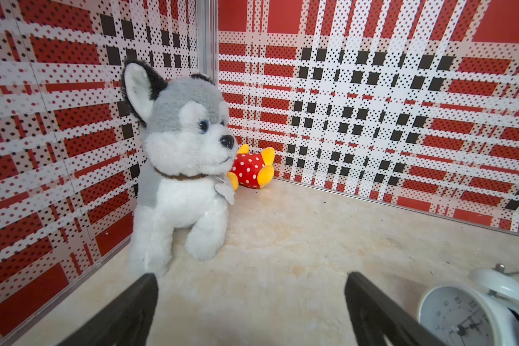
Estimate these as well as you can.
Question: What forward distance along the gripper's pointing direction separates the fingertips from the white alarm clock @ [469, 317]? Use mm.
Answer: roughly 38 millimetres

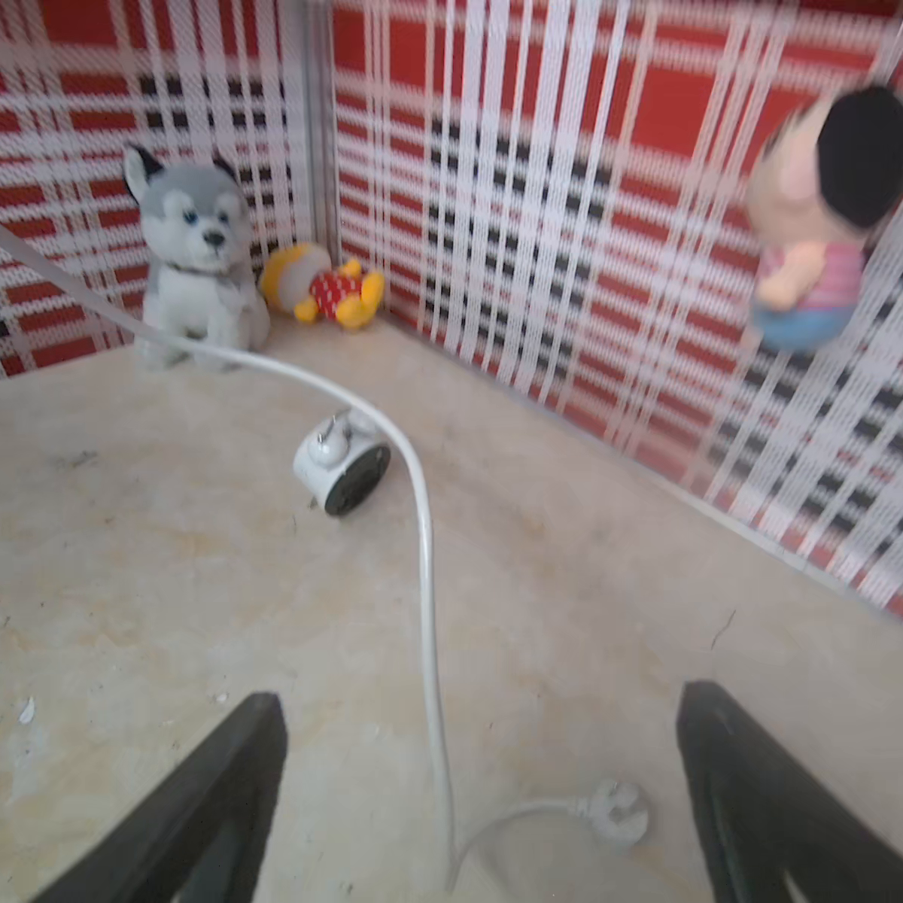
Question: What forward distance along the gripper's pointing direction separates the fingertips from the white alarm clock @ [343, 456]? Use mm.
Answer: roughly 326 millimetres

